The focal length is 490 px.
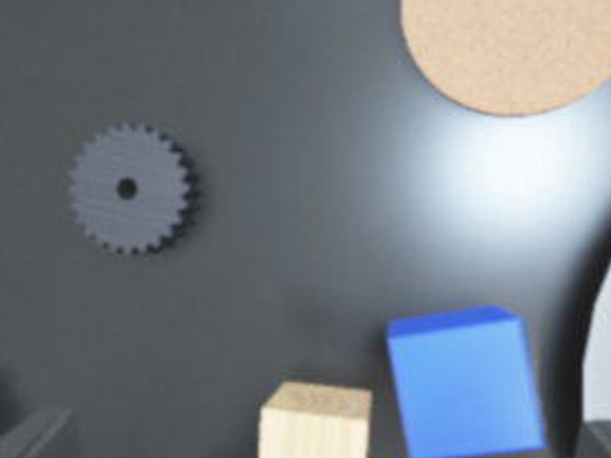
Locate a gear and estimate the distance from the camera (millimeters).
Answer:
(116, 185), 212 millimeters

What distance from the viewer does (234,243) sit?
217mm

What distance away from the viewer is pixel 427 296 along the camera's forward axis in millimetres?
201

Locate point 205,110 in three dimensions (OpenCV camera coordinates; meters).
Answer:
(-0.044, -0.051, 0.222)

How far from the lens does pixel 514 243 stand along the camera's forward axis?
7.72 inches

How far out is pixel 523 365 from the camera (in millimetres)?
153

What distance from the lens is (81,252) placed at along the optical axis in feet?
0.754

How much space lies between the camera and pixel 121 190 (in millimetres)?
215

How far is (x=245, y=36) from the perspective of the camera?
221 mm

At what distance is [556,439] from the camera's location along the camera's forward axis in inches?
7.44

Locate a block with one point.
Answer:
(463, 383)
